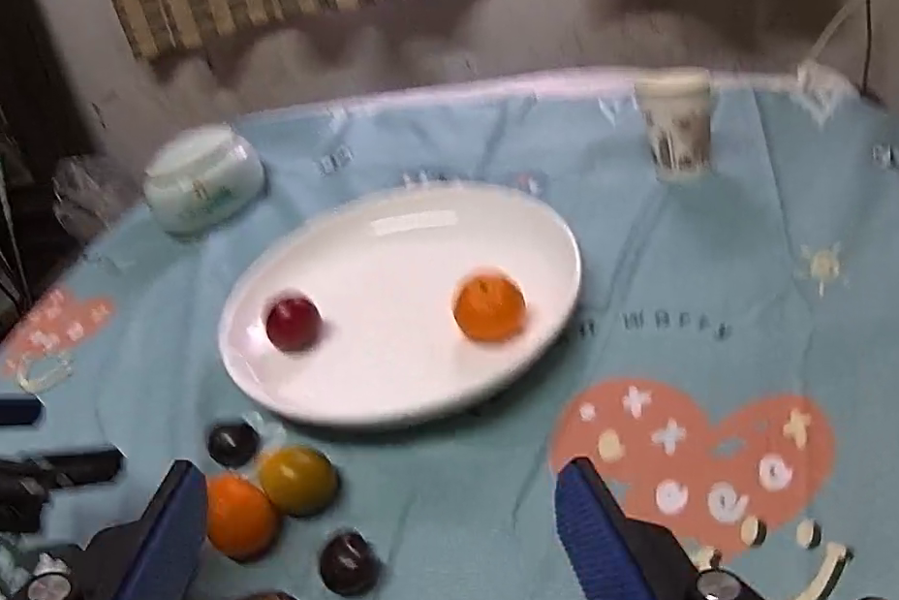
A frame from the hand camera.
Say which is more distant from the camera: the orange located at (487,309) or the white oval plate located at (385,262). the white oval plate
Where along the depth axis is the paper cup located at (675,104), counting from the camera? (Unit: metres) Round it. approximately 0.42 m
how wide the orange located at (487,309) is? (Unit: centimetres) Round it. approximately 4 cm
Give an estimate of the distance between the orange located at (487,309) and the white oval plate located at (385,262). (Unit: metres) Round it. approximately 0.14 m
